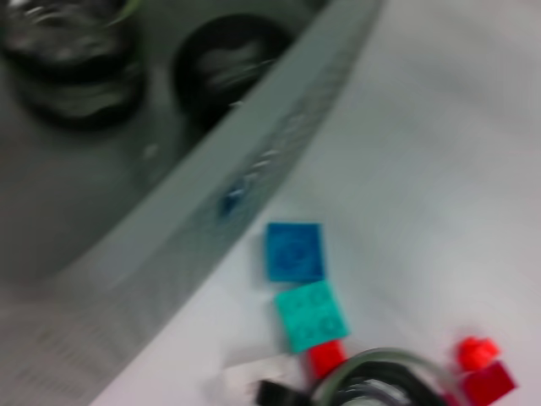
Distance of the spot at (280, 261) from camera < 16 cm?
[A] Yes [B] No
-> [B]
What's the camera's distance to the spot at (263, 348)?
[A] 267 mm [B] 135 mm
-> [A]
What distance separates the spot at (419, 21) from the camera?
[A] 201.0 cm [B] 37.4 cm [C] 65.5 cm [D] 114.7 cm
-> [B]
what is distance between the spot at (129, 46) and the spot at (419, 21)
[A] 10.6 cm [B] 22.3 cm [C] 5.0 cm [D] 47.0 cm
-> [B]
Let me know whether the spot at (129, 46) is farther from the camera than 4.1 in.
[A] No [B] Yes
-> [B]
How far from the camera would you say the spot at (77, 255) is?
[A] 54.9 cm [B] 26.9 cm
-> [B]
